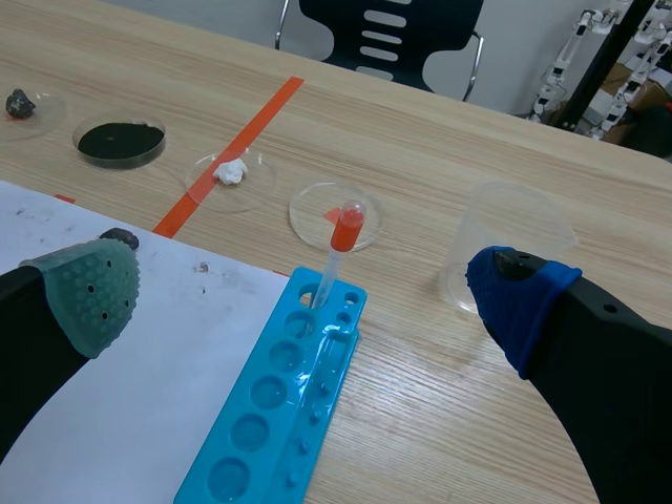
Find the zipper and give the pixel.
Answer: can't see any zipper
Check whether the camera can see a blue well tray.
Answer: yes
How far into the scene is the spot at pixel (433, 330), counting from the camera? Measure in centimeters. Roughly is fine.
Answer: 33 cm
